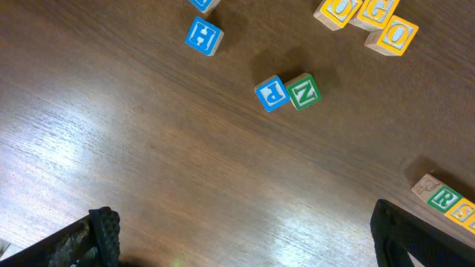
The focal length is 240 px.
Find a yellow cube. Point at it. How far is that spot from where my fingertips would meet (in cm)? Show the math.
Where the fingertips would meet: at (235, 219), depth ~ 9.5 cm
Yellow cube: at (388, 41), depth ~ 24.3 cm
Forward = object depth - fingertip depth = 24.3 - 9.5 = 14.8 cm
Right of the fingertips ~ 15.5 cm
Down from the fingertips ~ -12.8 cm
Straight-line distance = sqrt(forward**2 + right**2 + down**2) = sqrt(14.8**2 + 15.5**2 + (-12.8)**2) = 25.0 cm
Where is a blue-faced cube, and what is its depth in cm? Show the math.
Location: (205, 34)
Opposite edges: (190, 29), (218, 45)
Apparent size = sqrt((218 - 190)**2 + (45 - 29)**2) = 32 px
Real size ~ 3.4 cm
Depth = focal length * real size / apparent size = 240 * 3.4 / 32 = 25.5 cm
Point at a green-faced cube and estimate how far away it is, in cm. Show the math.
Location: (302, 89)
Opposite edges: (296, 78), (309, 104)
Apparent size = sqrt((309 - 296)**2 + (104 - 78)**2) = 29 px
Real size ~ 3.3 cm
Depth = focal length * real size / apparent size = 240 * 3.3 / 29 = 27.3 cm
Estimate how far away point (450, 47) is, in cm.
26.8
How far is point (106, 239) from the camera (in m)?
0.083
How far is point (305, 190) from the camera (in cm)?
33.7
